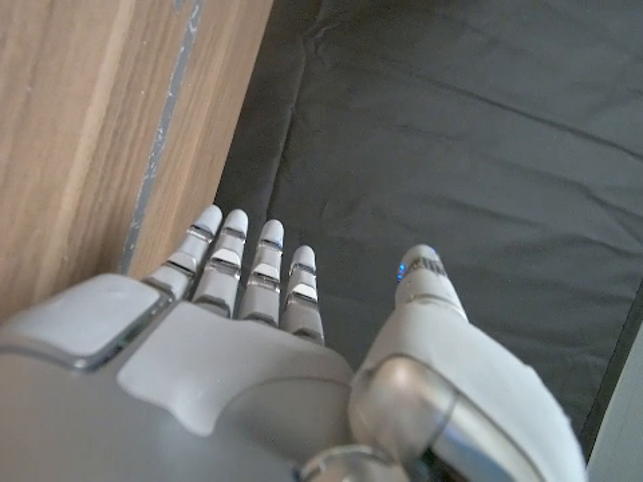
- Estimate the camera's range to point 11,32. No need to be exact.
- 9 centimetres.
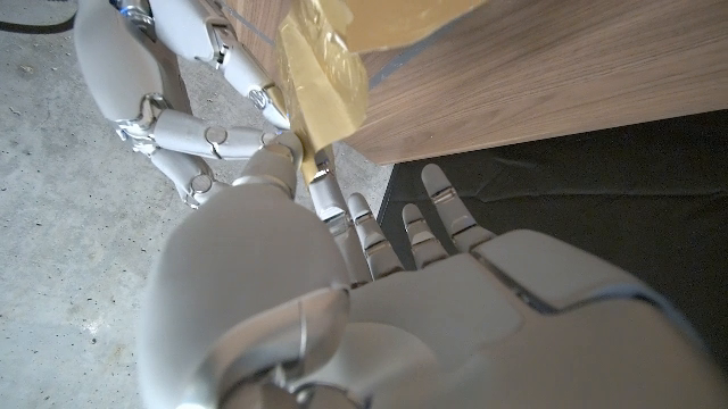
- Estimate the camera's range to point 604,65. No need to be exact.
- 29 centimetres.
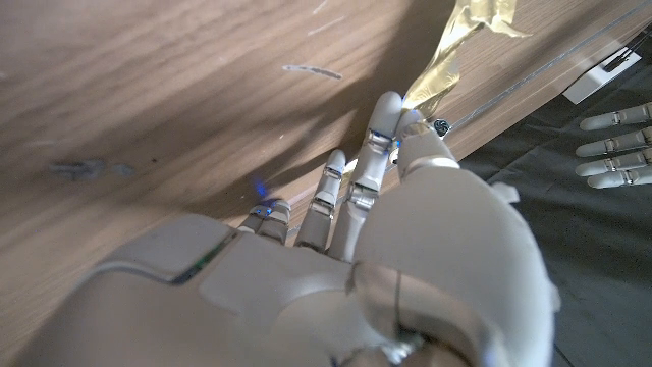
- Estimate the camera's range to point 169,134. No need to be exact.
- 8 centimetres.
